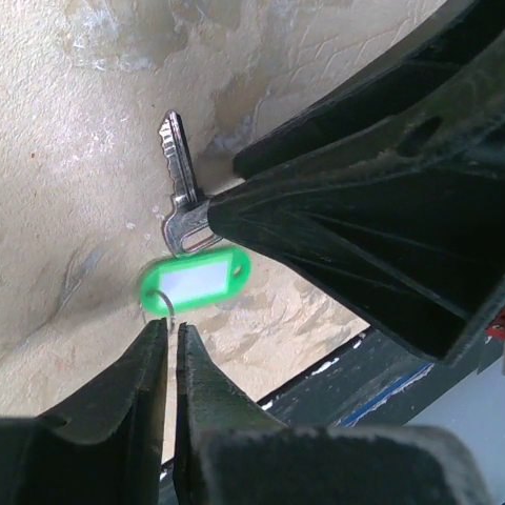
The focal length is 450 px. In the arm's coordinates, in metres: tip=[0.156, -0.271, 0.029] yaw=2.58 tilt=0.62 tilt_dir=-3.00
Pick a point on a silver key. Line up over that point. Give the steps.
Silver key: at (187, 218)
Going straight down, the gripper lands at: (143, 297)
Gap right in the image ≈ 0.019 m
Gap up in the image ≈ 0.028 m
Image right, in the arm's axes = (cos(yaw), sin(yaw)) = (cos(2.58), sin(2.58)) = (-0.846, 0.533)
Image up, in the arm's axes = (-sin(yaw), cos(yaw)) = (-0.533, -0.846)
Move = gap right × image right + gap up × image up = 0.019 × (-0.846, 0.533) + 0.028 × (-0.533, -0.846) = (-0.031, -0.014) m
New position = tip + move = (0.156, -0.271) + (-0.031, -0.014) = (0.125, -0.285) m
Distance to move = √((-0.031)² + (-0.014)²) = 0.034 m
Already lined up (within 0.02 m)? 0.034 ≥ 0.02, so no
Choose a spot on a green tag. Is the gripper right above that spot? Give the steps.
Green tag: at (200, 279)
Going straight down, the gripper lands at: (143, 297)
Gap right in the image ≈ 0.023 m
Gap up in the image ≈ 0.003 m
Image right, in the arm's axes = (cos(yaw), sin(yaw)) = (cos(2.58), sin(2.58)) = (-0.846, 0.533)
Image up, in the arm's axes = (-sin(yaw), cos(yaw)) = (-0.533, -0.846)
Move = gap right × image right + gap up × image up = 0.023 × (-0.846, 0.533) + 0.003 × (-0.533, -0.846) = (-0.021, 0.010) m
New position = tip + move = (0.156, -0.271) + (-0.021, 0.010) = (0.135, -0.261) m
Distance to move = √((-0.021)² + 0.010²) = 0.023 m
Lined up (within 0.02 m)? 0.023 ≥ 0.02, so no
